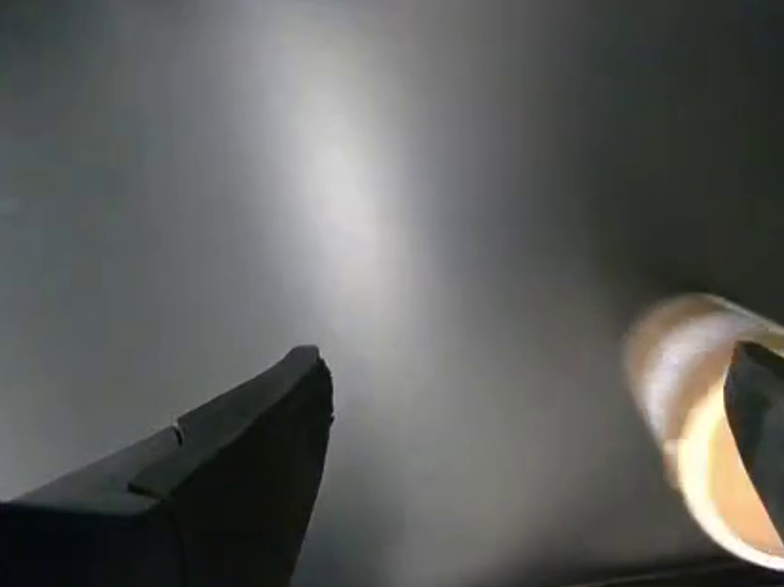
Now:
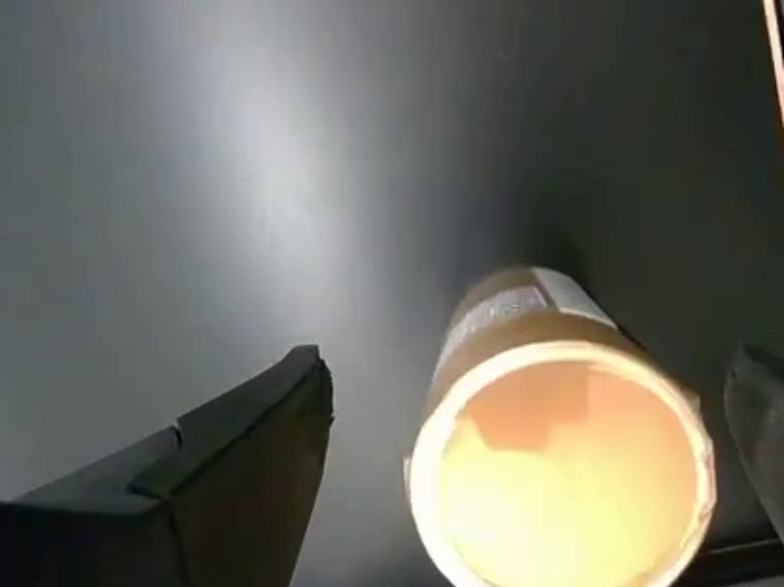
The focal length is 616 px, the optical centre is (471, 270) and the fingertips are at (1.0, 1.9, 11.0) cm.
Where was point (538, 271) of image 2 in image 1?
[712, 298]
